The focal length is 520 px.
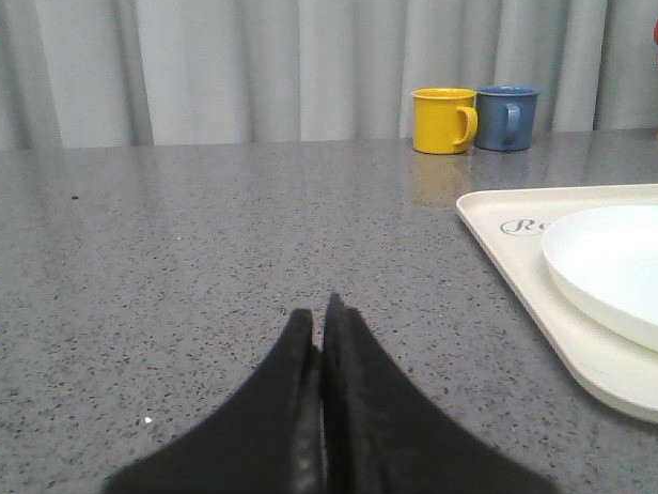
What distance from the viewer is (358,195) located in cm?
49.2

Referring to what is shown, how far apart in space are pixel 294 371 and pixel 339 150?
58.8 cm

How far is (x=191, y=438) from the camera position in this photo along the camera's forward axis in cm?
6.8

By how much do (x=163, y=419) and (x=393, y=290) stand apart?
154 mm

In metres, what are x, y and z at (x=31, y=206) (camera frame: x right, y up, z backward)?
(-0.280, 0.038, -0.495)

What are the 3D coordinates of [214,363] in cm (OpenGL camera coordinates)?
(-5.7, -5.7, -26.3)

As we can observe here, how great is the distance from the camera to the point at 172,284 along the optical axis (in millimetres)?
340

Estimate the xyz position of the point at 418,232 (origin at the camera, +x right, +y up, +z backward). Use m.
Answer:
(0.069, 0.011, -0.404)

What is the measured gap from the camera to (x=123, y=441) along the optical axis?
0.716 feet

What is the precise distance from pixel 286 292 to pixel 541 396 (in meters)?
0.155

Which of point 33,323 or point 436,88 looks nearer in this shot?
point 33,323

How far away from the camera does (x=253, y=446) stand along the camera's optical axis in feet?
0.215

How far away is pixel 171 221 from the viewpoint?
44.5 cm

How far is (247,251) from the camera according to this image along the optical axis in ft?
1.261

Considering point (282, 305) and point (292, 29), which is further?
point (292, 29)

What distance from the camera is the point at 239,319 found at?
0.983 feet

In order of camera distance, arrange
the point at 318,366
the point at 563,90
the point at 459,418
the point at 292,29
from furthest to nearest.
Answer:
the point at 563,90
the point at 292,29
the point at 459,418
the point at 318,366

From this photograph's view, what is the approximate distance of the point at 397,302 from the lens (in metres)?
0.311

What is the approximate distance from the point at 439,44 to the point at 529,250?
1.296ft

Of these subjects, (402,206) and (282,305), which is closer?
(282,305)

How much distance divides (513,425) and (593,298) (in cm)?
8.8

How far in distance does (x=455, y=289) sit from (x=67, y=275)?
0.258 meters

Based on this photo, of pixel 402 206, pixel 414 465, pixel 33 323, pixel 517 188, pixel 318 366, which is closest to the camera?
pixel 414 465
